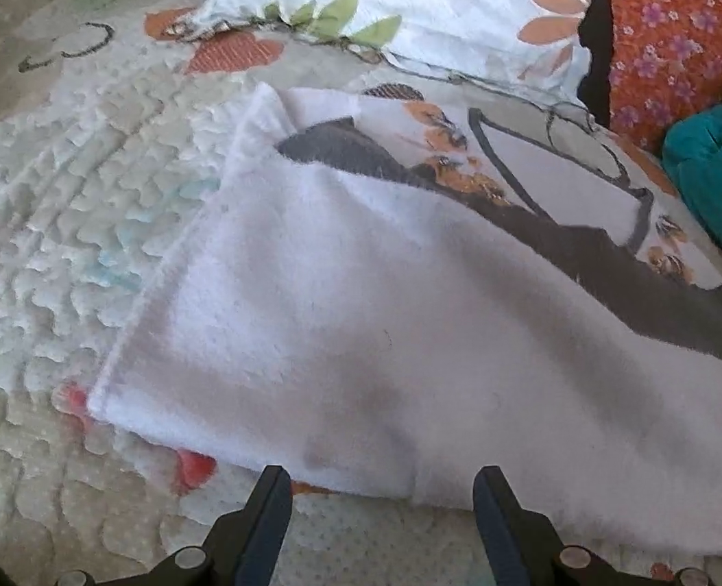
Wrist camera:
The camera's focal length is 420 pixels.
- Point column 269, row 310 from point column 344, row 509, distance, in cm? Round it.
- Approximately 8 centimeters
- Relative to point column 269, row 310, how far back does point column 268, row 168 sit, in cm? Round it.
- Approximately 5 centimeters
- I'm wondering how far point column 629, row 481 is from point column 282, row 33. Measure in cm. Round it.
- Approximately 46 centimeters
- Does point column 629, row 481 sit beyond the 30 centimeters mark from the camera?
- Nope
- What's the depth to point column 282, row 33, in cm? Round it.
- Approximately 37 centimeters
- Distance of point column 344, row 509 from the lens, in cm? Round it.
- Approximately 15 centimeters
